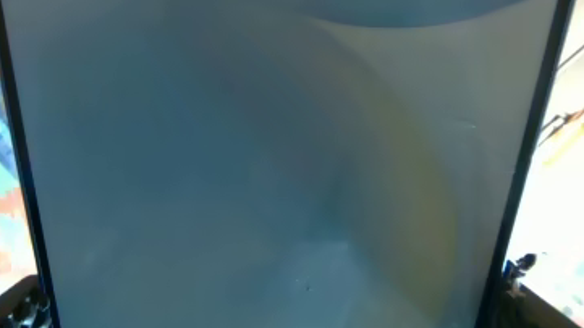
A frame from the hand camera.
Please estimate how far the point at (206, 325) lies from the point at (529, 62).
A) 4.3 inches B) 7.1 inches C) 2.6 inches
C
Give me the depth of the point at (309, 0).
A) 1.7 inches B) 2.7 inches C) 1.0 inches D) 4.2 inches
B
Tell me the distance from the viewpoint to the point at (405, 139).
A) 9.4 inches B) 5.3 inches C) 3.0 inches
C
